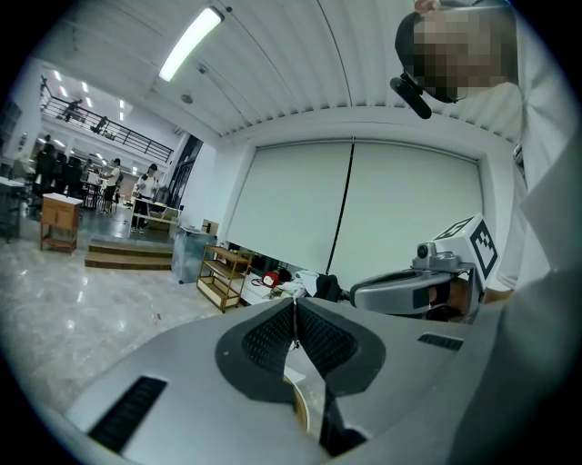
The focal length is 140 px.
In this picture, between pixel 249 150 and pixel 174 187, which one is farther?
pixel 174 187

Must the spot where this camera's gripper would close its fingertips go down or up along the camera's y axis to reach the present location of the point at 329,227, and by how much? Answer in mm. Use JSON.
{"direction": "up", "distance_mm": 91}

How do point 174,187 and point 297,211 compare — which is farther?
point 174,187

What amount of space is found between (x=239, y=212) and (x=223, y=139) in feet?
5.977

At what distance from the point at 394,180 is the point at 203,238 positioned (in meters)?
2.601

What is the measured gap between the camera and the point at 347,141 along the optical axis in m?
1.573

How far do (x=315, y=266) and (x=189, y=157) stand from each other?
592.7 cm

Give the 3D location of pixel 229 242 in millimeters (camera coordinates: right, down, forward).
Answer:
(-1056, 192, 2187)

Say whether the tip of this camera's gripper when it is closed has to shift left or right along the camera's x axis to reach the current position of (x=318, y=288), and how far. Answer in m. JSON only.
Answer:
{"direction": "right", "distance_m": 0.250}

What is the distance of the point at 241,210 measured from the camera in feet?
7.143

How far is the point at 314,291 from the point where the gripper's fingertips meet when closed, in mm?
1303

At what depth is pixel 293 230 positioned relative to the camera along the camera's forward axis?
175.5 cm

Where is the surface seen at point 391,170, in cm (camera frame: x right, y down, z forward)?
(114.7, -70.1, 131.0)

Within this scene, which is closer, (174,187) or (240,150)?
(240,150)

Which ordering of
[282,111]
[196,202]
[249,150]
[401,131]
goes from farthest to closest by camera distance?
[196,202]
[249,150]
[282,111]
[401,131]

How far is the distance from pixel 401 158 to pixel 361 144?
20.94 inches

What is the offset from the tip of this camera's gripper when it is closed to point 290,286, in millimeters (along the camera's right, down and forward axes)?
(-27, 539, 1277)

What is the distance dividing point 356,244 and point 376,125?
1427 mm

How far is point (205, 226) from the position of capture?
6.818 ft

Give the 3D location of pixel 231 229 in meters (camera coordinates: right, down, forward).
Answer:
(-1.026, -0.023, 2.198)

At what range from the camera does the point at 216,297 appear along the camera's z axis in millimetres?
1426

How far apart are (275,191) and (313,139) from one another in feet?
3.186

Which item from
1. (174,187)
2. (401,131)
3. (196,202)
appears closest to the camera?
(401,131)

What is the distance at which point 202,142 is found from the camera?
4.114 meters

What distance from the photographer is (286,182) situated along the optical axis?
74.85 inches

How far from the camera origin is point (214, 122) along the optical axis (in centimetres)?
204.7

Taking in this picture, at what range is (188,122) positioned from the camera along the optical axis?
1.850 meters
